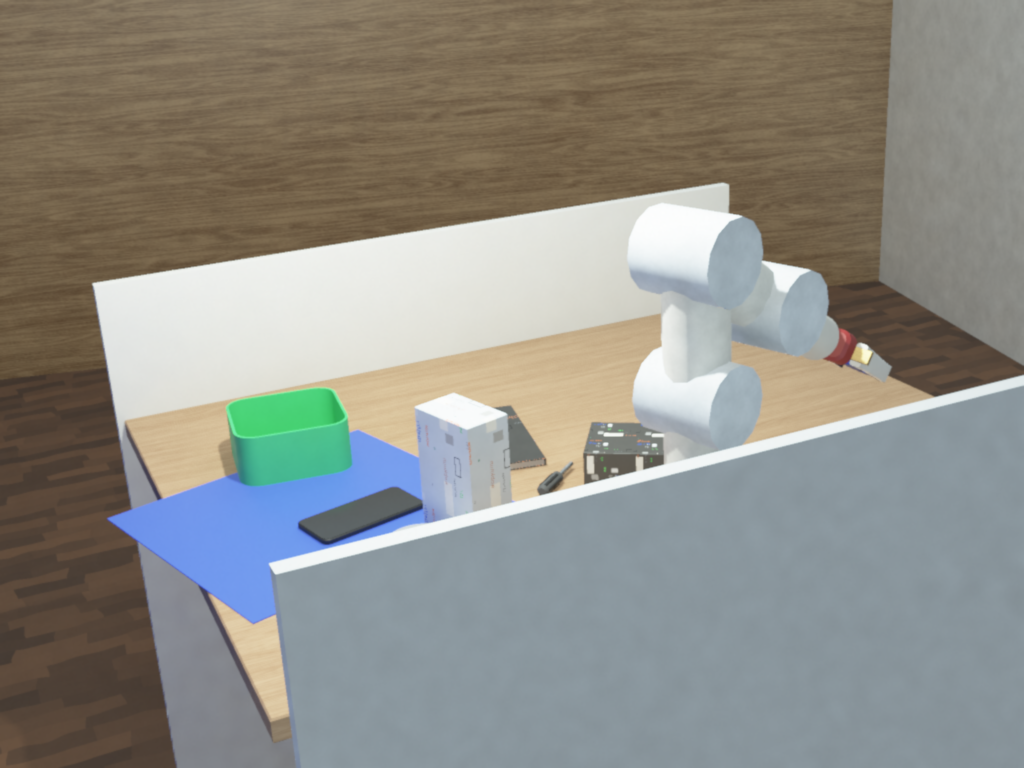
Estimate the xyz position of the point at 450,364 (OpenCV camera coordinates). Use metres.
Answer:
(-0.103, -0.033, 2.184)

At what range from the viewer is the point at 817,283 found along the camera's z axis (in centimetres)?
146.2

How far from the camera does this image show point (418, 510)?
5.480 ft

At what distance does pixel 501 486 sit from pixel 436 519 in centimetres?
10.1

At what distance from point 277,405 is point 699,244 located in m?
0.793

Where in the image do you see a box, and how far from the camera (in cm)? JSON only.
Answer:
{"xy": [462, 457], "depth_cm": 150.9}

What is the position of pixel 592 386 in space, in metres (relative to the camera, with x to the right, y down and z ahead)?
(0.127, 0.004, 2.055)

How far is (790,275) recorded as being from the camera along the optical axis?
4.716 feet

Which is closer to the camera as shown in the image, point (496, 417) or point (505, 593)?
point (505, 593)

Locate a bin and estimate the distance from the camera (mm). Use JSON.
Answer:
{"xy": [289, 447], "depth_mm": 1760}

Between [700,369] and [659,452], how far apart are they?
29.7 cm

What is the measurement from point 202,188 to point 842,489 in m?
3.892

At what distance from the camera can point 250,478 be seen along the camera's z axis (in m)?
1.763

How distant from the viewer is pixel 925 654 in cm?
138.0

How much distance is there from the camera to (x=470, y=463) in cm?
150.3

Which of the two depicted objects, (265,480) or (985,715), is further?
(265,480)

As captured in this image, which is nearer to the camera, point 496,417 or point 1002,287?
point 496,417

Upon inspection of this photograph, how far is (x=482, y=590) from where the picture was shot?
1.117 metres

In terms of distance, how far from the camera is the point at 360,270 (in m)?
2.112
